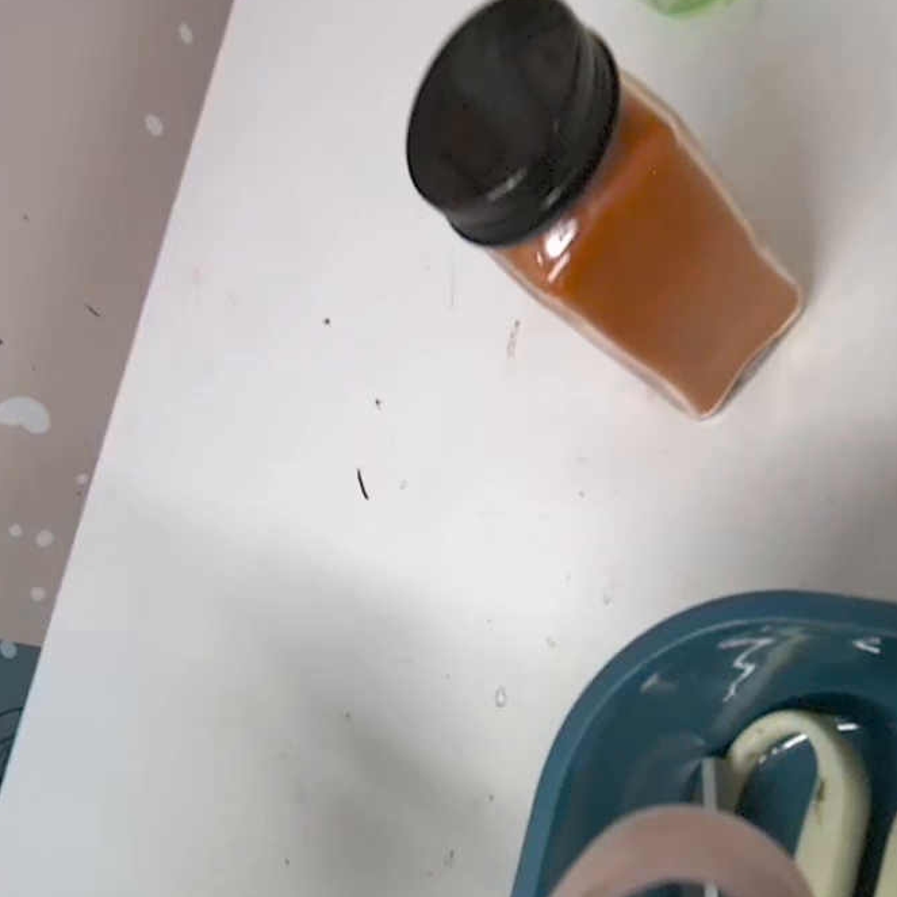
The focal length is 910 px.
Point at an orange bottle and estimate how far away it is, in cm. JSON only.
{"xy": [560, 167], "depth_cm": 16.6}
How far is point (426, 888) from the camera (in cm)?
26.8
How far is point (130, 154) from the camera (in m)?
0.467
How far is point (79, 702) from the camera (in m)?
0.397
